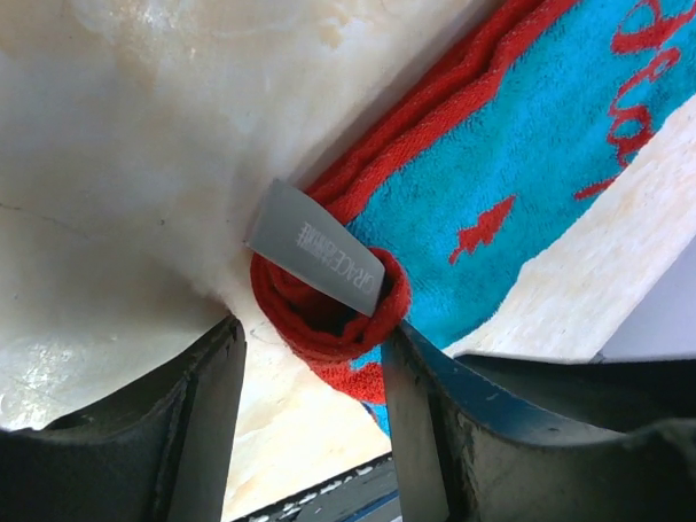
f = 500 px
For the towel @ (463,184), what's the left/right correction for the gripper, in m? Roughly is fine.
Right by 0.05 meters.
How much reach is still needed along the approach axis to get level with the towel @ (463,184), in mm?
37 millimeters.
